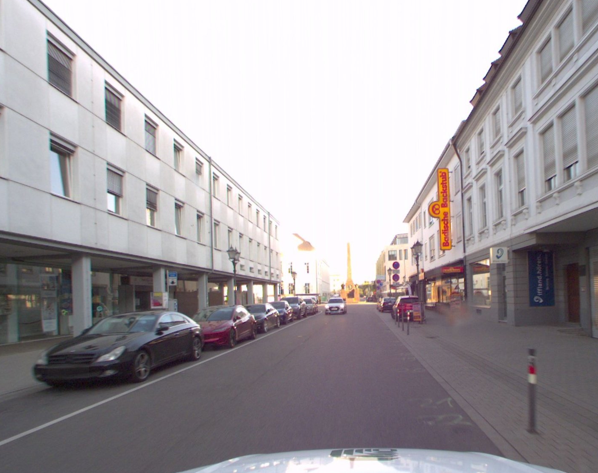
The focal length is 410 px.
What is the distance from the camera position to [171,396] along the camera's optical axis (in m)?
6.84

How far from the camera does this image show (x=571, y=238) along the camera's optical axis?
14.4 meters

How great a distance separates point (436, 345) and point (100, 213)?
1432 cm

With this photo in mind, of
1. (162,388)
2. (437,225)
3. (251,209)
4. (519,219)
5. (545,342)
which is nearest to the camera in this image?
(162,388)

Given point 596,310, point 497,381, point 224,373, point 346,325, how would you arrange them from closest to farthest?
point 497,381, point 224,373, point 596,310, point 346,325

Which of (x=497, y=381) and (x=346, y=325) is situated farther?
(x=346, y=325)

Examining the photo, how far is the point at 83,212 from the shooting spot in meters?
17.3

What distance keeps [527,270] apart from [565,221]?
16.1ft

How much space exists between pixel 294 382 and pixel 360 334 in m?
9.77

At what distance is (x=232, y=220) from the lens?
3584 centimetres

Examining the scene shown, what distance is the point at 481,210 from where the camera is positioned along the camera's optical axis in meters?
21.9

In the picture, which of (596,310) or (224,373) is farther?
(596,310)

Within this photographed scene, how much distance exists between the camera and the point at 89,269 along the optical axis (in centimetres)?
1787

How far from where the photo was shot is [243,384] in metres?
7.24

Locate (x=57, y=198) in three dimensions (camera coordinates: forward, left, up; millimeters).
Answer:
(15984, 8232, 1169)

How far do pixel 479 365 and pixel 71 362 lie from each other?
8088 mm

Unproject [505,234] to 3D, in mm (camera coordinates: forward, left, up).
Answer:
(17873, -9472, 141)

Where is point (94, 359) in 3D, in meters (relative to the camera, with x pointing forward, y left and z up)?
(7.86, 3.65, -2.23)

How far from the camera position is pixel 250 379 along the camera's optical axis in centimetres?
779

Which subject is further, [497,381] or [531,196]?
[531,196]

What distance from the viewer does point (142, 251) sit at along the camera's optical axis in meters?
21.3

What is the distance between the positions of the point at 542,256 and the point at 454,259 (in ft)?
37.1

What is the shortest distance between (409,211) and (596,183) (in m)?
37.2
